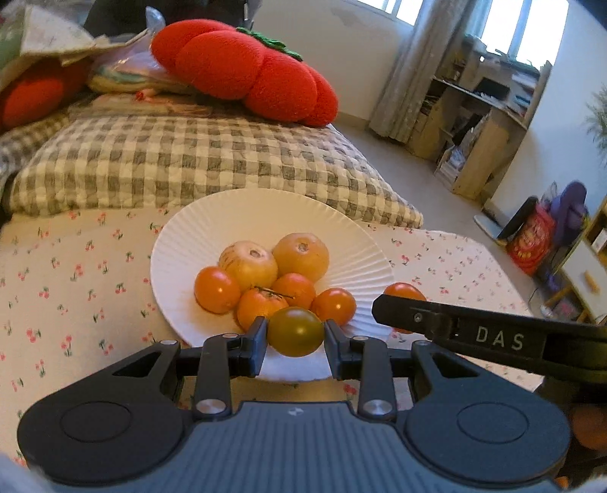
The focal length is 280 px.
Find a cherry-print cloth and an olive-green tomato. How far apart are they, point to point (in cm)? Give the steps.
Cherry-print cloth: at (79, 307), depth ≈ 19.3 cm
Olive-green tomato: at (296, 332), depth ≈ 14.2 cm
Offset across the image ≈ 19.0 cm
Depth offset = 19.3 - 14.2 = 5.1 cm
Distance = √(offset across the image² + depth offset²) = √(19.0² + 5.1²) = 19.7 cm
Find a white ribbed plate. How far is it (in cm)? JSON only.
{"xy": [192, 240], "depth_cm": 24.1}
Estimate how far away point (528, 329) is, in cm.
6.7
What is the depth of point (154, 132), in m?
0.305
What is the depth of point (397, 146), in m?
2.150
